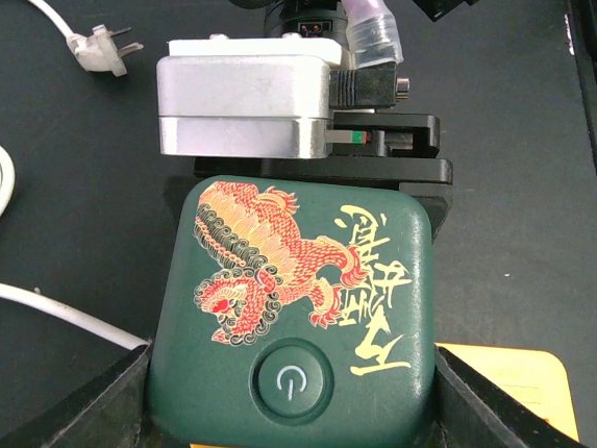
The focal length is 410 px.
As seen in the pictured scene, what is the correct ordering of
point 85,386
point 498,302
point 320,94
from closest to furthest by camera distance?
point 85,386 → point 320,94 → point 498,302

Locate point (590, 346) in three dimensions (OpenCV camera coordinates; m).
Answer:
(0.164, 0.069, 0.231)

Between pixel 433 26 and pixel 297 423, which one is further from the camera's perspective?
pixel 433 26

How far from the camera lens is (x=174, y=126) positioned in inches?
4.01

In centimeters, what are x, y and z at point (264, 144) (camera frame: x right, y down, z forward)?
(-0.8, -1.9, 9.9)

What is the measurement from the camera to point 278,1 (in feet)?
0.560

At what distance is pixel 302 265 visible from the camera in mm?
86

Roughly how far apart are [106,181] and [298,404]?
23.6cm

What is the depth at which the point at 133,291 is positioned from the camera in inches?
9.34

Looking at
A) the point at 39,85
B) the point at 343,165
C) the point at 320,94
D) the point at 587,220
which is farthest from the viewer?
the point at 39,85

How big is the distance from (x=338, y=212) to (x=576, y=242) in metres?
0.234

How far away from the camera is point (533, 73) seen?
1.019 ft

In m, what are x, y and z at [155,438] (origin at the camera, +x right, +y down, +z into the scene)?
(-0.033, 0.049, 0.091)

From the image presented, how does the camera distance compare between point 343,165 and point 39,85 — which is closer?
point 343,165

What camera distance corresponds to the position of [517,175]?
275 millimetres

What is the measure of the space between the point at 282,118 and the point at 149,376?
64 millimetres

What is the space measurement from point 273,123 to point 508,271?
0.678ft

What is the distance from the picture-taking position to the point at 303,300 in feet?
0.275

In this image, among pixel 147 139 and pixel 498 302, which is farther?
pixel 147 139

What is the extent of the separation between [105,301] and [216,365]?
0.183 m

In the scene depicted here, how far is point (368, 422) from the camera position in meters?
0.077

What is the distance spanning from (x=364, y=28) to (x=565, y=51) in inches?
11.83

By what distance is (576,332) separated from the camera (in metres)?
0.234
